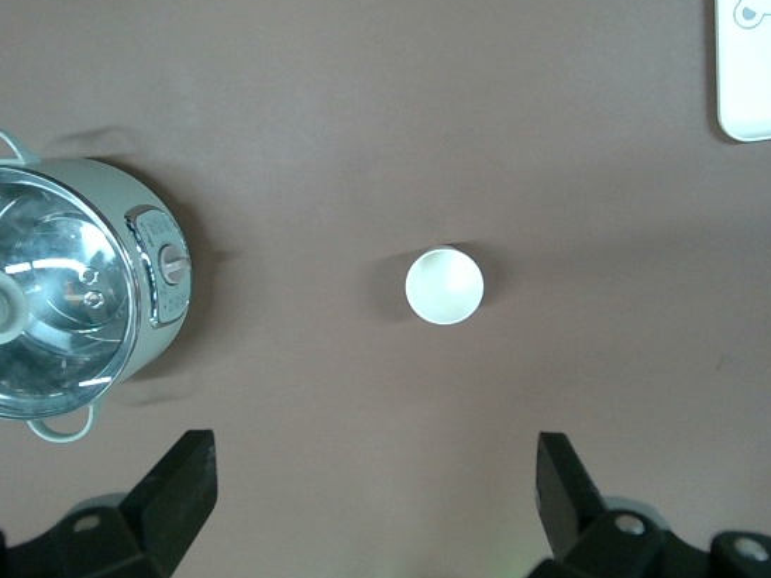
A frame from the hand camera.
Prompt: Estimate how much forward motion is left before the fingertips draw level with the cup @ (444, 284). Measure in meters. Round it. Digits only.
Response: 0.38

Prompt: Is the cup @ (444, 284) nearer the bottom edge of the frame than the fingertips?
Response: no

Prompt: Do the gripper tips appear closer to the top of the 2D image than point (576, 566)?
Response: yes

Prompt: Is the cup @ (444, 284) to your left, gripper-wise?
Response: no

